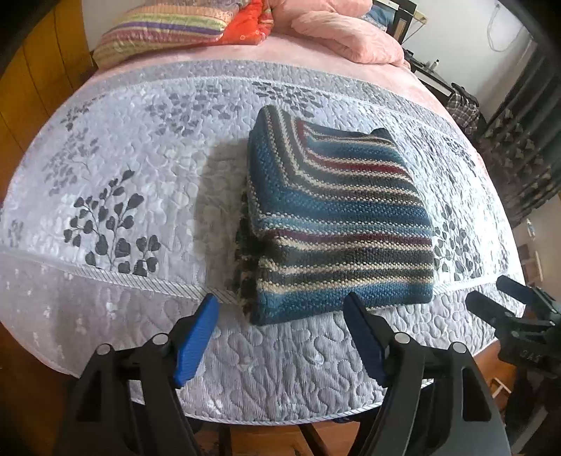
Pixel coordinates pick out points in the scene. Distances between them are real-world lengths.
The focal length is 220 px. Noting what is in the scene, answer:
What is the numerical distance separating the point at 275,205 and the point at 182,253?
0.441 ft

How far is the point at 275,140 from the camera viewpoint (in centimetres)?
22.2

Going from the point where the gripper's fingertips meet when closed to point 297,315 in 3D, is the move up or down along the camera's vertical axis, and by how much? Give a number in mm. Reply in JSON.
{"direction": "down", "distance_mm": 39}

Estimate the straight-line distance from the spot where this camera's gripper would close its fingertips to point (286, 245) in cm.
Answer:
6.7

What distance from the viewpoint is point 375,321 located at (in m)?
0.088

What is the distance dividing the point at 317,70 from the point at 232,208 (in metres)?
0.562

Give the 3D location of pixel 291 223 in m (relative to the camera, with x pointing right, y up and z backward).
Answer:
(0.010, 0.014, -0.200)

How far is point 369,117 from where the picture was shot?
0.431 m

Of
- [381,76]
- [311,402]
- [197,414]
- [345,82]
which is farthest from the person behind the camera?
[381,76]

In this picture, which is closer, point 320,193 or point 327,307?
point 327,307

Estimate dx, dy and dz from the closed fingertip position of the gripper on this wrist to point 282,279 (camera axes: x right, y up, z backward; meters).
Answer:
(0.002, -0.002, -0.062)

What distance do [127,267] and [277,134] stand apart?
0.247 m

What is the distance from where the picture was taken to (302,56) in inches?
21.74

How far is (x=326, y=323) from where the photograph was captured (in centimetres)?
24.0

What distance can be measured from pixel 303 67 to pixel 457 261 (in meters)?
0.659

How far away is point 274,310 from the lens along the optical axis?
0.599 feet

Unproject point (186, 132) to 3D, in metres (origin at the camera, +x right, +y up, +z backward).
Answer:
(-0.162, 0.182, -0.315)

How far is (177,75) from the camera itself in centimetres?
40.3

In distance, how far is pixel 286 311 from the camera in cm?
19.5

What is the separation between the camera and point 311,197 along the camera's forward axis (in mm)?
225

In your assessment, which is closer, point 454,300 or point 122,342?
point 122,342

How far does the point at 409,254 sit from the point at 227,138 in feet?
1.048

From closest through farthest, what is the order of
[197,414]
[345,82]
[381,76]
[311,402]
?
[197,414], [311,402], [345,82], [381,76]

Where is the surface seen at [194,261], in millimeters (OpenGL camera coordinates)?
(-103, -27, -244)

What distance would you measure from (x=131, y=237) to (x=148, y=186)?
0.265ft

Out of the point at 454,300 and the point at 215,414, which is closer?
the point at 215,414

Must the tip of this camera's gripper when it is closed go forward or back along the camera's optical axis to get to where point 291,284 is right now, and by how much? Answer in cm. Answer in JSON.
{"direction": "forward", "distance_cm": 7.4}
